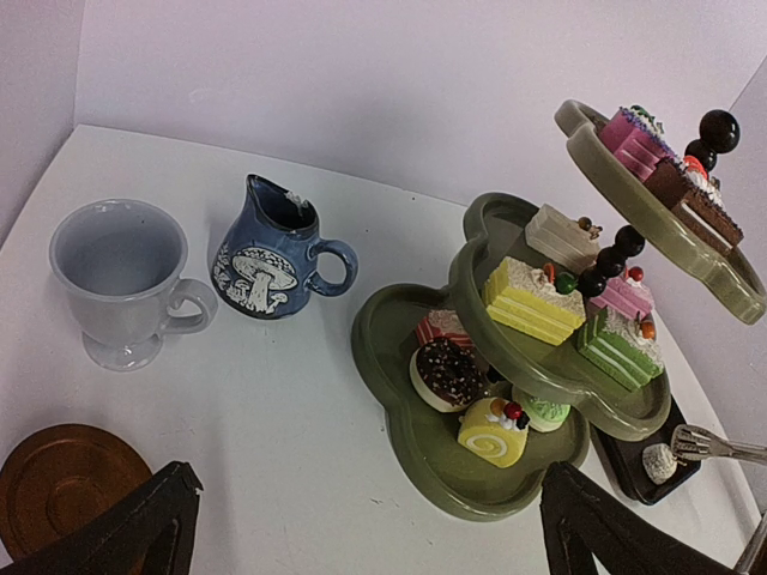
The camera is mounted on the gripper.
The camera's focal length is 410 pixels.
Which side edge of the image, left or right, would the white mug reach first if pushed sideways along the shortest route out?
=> left
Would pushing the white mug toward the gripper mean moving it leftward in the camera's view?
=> no
